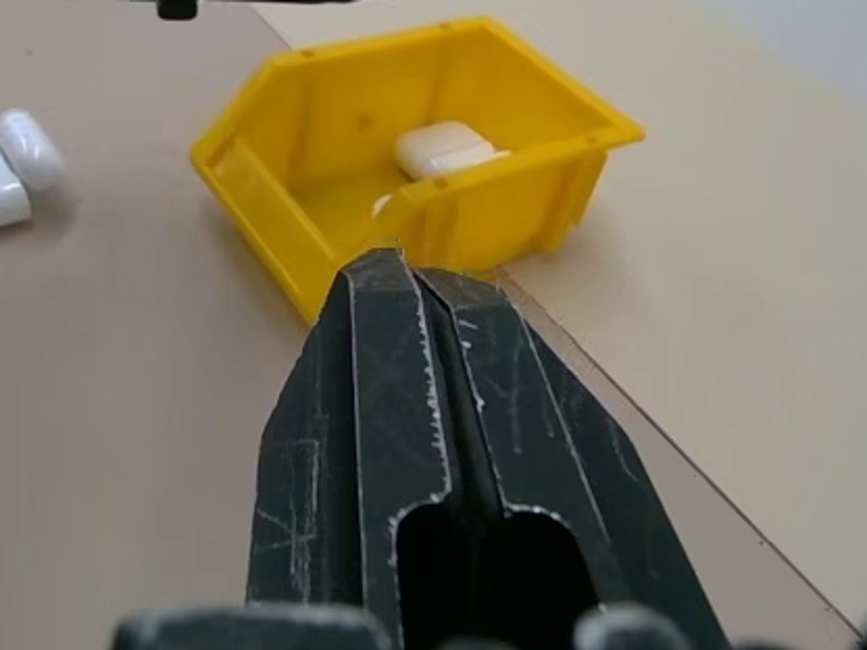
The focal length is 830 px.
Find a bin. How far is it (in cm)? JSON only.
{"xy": [415, 159], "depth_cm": 42.1}
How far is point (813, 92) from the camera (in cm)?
58.3
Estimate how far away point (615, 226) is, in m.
0.432
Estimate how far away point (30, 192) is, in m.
0.388
